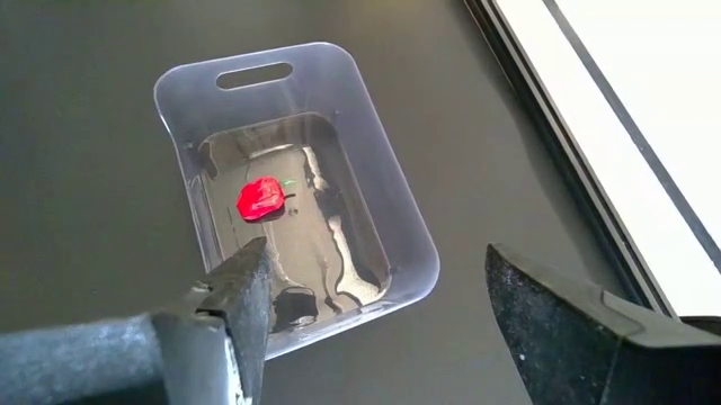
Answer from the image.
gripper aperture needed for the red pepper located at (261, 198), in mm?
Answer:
To fit around the red pepper located at (261, 198), the fingers should spread 27 millimeters.
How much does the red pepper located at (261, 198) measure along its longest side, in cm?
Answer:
The estimated length of the red pepper located at (261, 198) is 4 centimeters.
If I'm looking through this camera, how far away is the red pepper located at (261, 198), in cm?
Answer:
The depth of the red pepper located at (261, 198) is 28 centimeters.
